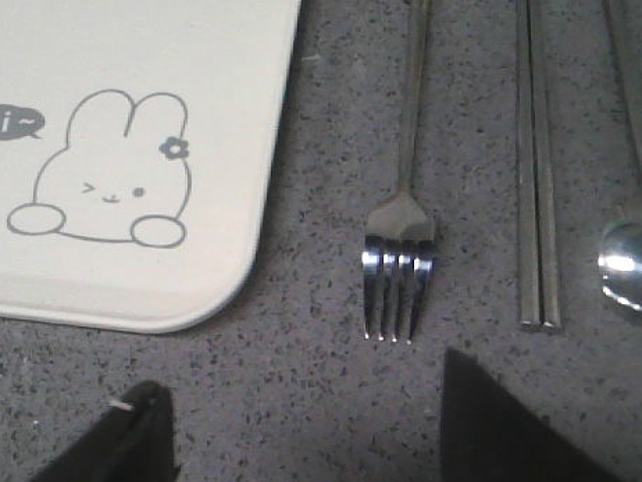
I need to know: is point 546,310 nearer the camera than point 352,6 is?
Yes
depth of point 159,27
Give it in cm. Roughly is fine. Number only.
30
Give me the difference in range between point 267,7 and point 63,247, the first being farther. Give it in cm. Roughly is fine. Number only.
5
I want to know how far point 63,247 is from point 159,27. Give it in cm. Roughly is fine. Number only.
11
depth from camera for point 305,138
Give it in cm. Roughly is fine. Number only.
27
